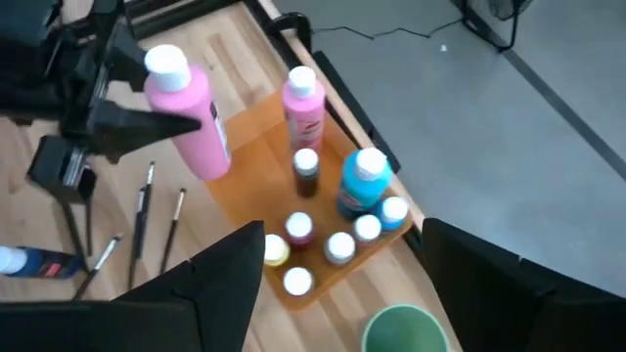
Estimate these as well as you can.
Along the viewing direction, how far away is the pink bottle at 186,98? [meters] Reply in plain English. Seen from the camera, the pink bottle at 186,98 lies at a depth of 0.244m.
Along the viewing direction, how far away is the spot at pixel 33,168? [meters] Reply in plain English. Seen from the camera, the spot at pixel 33,168 lies at a depth of 0.197m.
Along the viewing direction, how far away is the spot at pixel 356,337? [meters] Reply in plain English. Seen from the camera, the spot at pixel 356,337 lies at a depth of 0.393m.
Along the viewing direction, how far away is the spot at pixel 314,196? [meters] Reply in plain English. Seen from the camera, the spot at pixel 314,196 lies at a depth of 0.455m.
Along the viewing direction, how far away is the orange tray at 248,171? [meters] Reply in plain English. Seen from the camera, the orange tray at 248,171 lies at a depth of 0.467m.
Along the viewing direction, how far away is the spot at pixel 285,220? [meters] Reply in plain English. Seen from the camera, the spot at pixel 285,220 lies at a depth of 0.443m.
